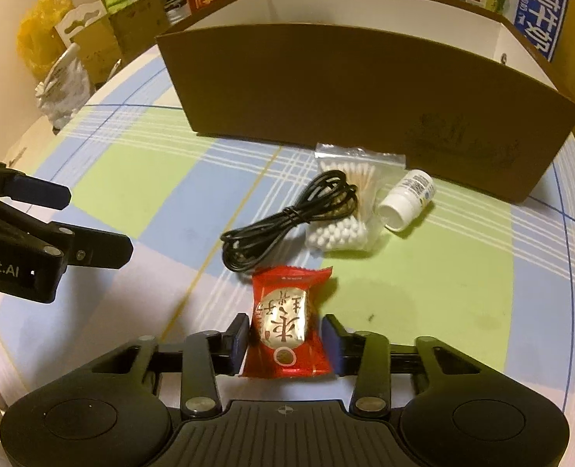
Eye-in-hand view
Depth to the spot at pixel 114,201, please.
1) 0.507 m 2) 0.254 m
2)
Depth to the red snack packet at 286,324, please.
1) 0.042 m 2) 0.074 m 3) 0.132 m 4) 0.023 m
3)
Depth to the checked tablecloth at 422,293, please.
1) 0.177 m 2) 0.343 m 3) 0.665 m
1)
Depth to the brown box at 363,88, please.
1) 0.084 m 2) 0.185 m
2)
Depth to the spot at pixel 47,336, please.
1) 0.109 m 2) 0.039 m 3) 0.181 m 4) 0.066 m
3)
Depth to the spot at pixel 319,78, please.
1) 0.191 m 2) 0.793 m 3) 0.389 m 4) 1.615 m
1)
